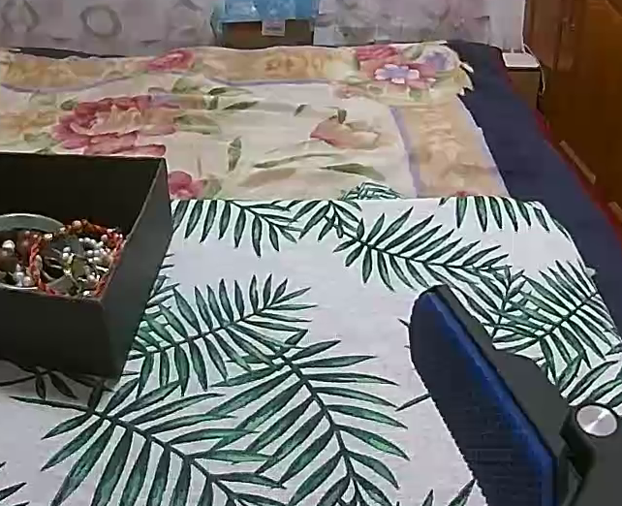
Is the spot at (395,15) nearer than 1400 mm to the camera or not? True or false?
false
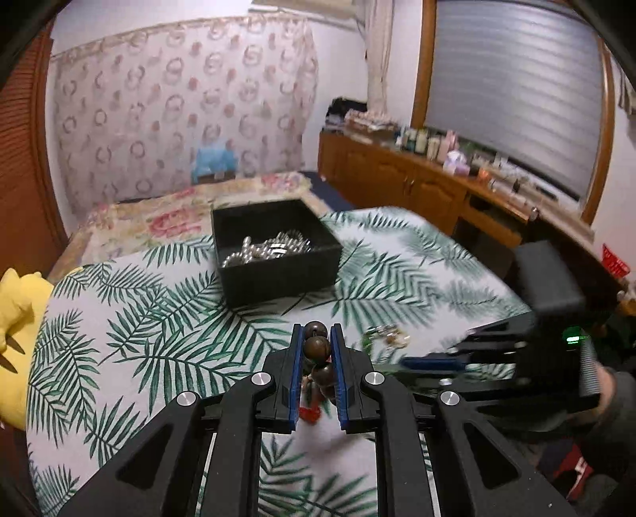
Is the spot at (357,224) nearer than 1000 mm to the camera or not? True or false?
true
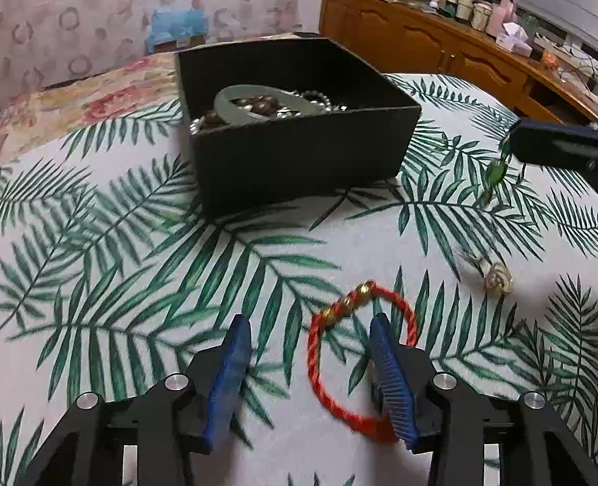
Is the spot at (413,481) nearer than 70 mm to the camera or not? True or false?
false
